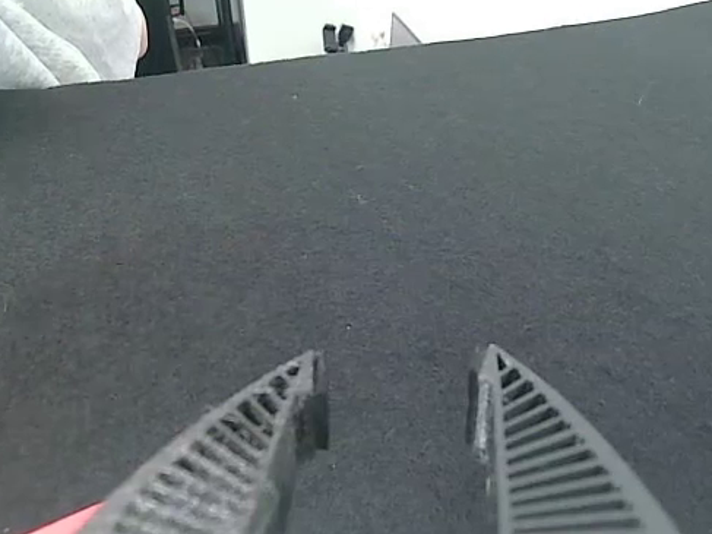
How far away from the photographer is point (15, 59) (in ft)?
1.26

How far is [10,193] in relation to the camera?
12.77 inches

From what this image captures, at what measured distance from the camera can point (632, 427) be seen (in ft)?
0.72

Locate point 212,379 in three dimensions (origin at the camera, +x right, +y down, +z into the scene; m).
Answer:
(-0.052, 0.041, 0.243)

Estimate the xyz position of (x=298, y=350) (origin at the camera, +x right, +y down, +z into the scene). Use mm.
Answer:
(-21, 31, 250)

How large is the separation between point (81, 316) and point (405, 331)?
12.9cm

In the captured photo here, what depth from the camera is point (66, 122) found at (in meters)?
0.36

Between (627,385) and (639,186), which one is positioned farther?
(639,186)

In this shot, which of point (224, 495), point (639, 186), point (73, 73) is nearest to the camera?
point (224, 495)

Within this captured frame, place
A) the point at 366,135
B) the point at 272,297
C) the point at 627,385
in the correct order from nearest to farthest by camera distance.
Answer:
the point at 627,385
the point at 272,297
the point at 366,135

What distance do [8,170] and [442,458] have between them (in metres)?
0.26

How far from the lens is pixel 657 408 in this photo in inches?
8.84

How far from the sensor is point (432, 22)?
84.9 centimetres

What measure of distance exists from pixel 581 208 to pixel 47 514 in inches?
9.38

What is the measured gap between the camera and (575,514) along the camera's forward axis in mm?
87

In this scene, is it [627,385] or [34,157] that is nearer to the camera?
[627,385]

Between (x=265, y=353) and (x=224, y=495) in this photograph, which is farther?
(x=265, y=353)

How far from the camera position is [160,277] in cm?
28.0

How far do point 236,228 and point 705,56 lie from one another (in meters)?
0.29

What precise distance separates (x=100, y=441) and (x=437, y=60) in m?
0.28

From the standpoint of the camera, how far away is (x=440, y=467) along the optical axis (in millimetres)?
215

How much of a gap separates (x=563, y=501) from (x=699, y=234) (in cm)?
22.9

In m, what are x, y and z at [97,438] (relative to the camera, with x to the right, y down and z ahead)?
(-0.088, 0.058, 0.230)
